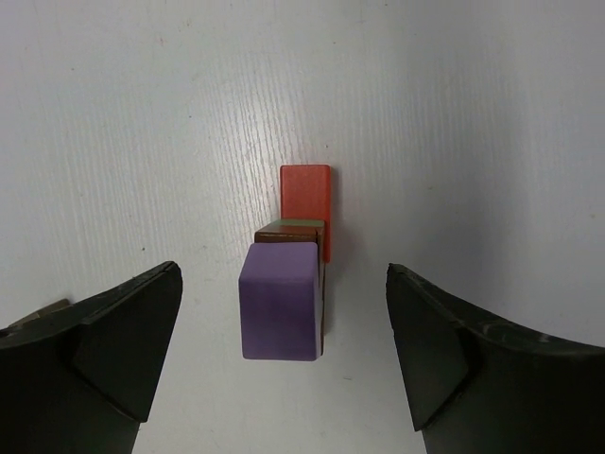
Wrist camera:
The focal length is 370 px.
**Question:** Forward gap along the tool axis between gripper tips and the red block near column 305, row 183? Tell me briefly.
**Answer:** 8.0 cm forward.

**Question:** I need to line up with the red block near column 305, row 183. How far sideways? Tell me briefly.
**Answer:** Roughly 1.1 cm right.

**Question:** What's the distance between the gripper's fingertips and the lilac block near column 280, row 298? Tell me briefly.
**Answer:** My estimate: 1.1 cm.

